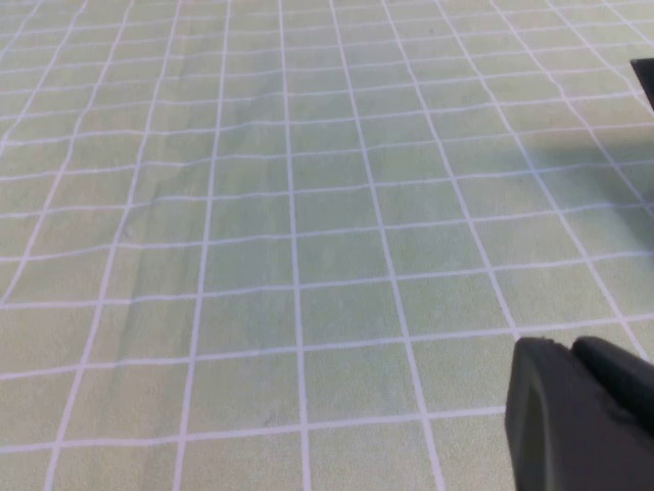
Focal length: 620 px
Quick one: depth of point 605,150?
Maybe 37.0 centimetres.
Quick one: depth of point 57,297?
Maybe 30.8 centimetres.
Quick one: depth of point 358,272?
Maybe 30.8 centimetres.
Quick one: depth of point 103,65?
Maybe 49.4 centimetres.
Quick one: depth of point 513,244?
Maybe 31.5 centimetres.
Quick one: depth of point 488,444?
Maybe 23.7 centimetres.
